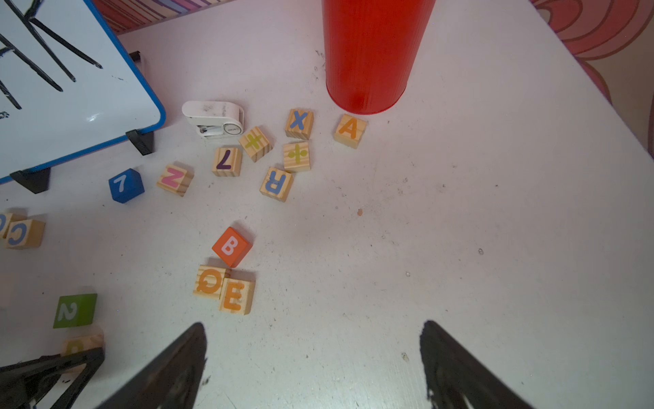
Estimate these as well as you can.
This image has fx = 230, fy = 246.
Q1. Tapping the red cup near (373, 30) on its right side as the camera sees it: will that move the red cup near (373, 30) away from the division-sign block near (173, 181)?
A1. no

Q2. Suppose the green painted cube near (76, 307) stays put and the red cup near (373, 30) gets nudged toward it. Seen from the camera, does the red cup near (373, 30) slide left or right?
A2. left

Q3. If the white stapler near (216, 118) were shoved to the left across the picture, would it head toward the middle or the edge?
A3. the edge

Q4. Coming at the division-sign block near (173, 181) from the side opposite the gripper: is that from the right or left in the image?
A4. left

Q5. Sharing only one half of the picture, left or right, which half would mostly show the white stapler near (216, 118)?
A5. left

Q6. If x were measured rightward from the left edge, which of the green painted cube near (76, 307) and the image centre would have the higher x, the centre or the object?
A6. the centre

